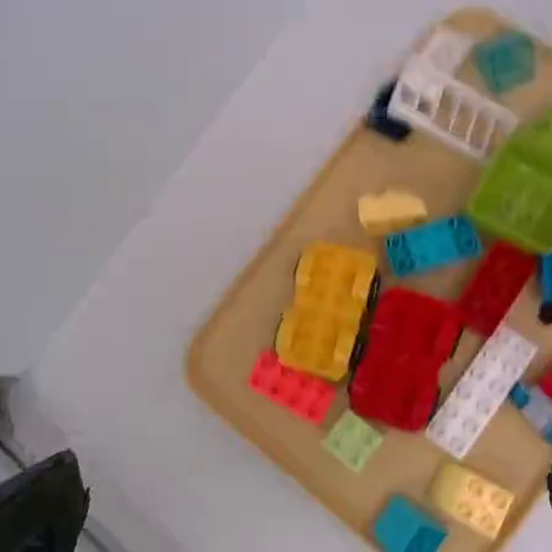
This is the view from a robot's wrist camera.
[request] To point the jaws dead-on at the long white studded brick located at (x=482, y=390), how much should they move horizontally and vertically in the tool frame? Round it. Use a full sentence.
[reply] To line the gripper up with the long white studded brick located at (x=482, y=390) in its own frame, it should move 0.12 m to the right and 0.13 m down.
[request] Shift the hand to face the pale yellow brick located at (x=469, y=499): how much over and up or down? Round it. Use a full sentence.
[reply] Aiming the tool tip at the pale yellow brick located at (x=469, y=499) without moving forward requires 0.10 m to the right and 0.19 m down.
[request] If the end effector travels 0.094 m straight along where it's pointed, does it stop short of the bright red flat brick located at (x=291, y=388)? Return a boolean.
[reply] true
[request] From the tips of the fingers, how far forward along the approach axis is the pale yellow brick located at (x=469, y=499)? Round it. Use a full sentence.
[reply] Along the gripper's pointing direction, the pale yellow brick located at (x=469, y=499) lies ahead of the fingertips by 0.17 m.
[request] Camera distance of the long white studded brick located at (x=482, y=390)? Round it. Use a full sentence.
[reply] From the lens, the long white studded brick located at (x=482, y=390) is about 0.34 m away.
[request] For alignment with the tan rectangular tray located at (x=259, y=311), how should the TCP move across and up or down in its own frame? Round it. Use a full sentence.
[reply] The sideways and vertical offset from the gripper's axis to the tan rectangular tray located at (x=259, y=311) is 0.05 m to the left and 0.11 m down.
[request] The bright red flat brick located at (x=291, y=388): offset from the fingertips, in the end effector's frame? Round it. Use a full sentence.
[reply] In the end effector's own frame, reaching the bright red flat brick located at (x=291, y=388) takes a move of 0.02 m to the left, 0.15 m down and 0.23 m forward.
